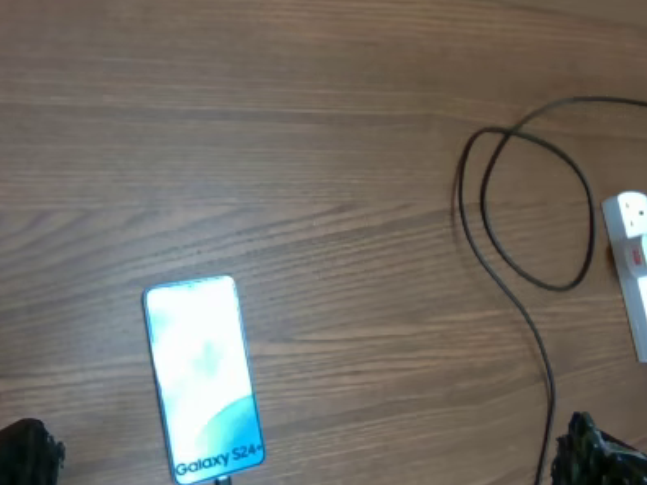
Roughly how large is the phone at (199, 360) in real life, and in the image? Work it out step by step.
True size ~ 15.6 cm
Opposite edges: (186, 282), (220, 475)
Size in the image = sqrt((220 - 186)**2 + (475 - 282)**2) = 196 px
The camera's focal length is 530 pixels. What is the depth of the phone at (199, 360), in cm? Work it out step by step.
Distance from the camera = focal length * true size / size in the image = 530 * 15.6 / 196 = 42.2 cm
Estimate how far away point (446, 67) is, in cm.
60.2
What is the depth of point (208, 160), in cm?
47.1
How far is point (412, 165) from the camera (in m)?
0.558
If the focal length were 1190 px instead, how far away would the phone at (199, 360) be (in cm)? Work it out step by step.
Distance from the camera = focal length * true size / size in the image = 1190 * 15.6 / 196 = 94.7 cm
